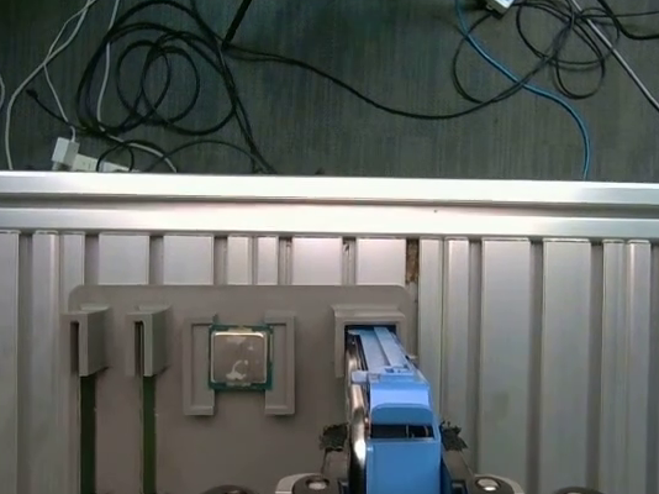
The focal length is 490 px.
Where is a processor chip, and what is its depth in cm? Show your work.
Position in the image: (240, 358)
Edge pixels: (240, 326), (240, 389)
Apparent size = 389 - 326 = 63 px
True size ≈ 3.7 cm
Depth = focal length × true size / apparent size = 490 × 3.7 / 63 = 28.8 cm
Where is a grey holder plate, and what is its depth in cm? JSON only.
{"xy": [206, 478], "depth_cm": 29.3}
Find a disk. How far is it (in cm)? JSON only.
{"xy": [397, 436], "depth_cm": 13.6}
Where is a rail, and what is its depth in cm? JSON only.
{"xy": [354, 189], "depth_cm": 30.3}
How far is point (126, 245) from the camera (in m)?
0.299
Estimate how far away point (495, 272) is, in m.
0.308
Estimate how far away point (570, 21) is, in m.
1.148
